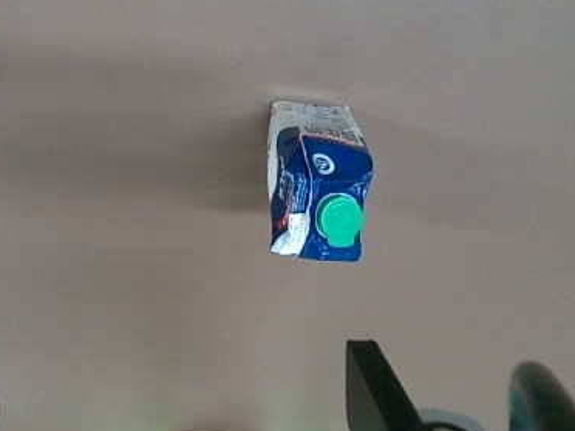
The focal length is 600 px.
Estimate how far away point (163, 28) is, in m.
0.593
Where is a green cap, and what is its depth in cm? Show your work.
Position in the image: (337, 215)
Opposite edges: (339, 193), (339, 246)
Size in the image = 246 - 193 = 53 px
Actual size: about 3.7 cm
Distance = focal length * actual size / size in the image = 600 * 3.7 / 53 = 41.9 cm
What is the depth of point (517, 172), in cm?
59.8
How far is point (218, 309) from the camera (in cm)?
66.5
